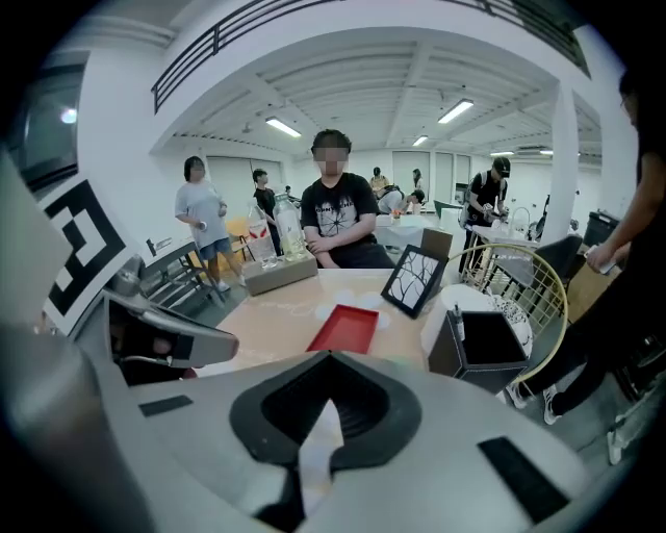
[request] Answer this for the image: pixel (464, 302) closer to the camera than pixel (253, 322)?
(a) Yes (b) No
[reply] (a)
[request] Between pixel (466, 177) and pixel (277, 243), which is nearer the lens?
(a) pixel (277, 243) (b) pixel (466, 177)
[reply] (a)
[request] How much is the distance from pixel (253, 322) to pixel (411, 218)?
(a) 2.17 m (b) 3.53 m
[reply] (a)
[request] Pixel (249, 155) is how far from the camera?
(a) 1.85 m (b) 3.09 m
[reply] (b)
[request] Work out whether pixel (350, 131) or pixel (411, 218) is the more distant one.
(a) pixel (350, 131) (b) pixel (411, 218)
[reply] (a)
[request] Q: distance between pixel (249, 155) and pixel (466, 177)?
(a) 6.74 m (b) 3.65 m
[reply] (a)
